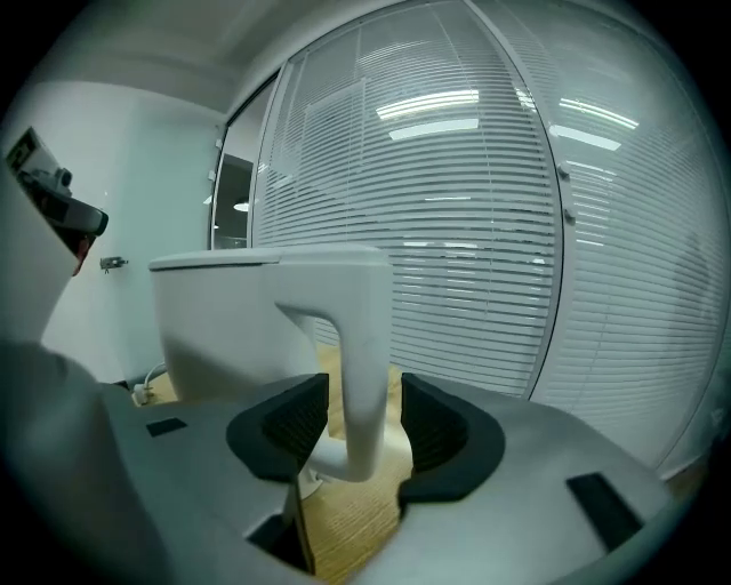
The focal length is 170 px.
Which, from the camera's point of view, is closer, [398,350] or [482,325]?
[482,325]

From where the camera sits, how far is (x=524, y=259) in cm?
29.8

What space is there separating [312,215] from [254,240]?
42.4 cm

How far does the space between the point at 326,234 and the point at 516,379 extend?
687 millimetres

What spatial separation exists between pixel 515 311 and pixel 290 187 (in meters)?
0.853

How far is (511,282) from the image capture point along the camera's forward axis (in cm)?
31.9

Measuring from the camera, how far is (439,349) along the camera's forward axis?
412 millimetres

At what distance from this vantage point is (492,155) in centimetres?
29.5

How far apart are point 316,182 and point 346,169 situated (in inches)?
5.11

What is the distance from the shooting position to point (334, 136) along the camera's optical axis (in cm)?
50.0

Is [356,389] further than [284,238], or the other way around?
[284,238]

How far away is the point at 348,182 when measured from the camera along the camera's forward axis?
491mm

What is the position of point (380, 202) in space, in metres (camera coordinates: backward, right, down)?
(-0.451, 0.042, -0.242)

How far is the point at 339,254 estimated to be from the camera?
0.075 meters

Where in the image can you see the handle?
[363,367]

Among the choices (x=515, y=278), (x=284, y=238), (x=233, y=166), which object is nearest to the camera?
(x=515, y=278)

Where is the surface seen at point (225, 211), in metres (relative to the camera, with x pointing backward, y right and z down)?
(-1.710, -1.768, -0.977)

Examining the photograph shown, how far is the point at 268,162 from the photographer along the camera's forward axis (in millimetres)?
684
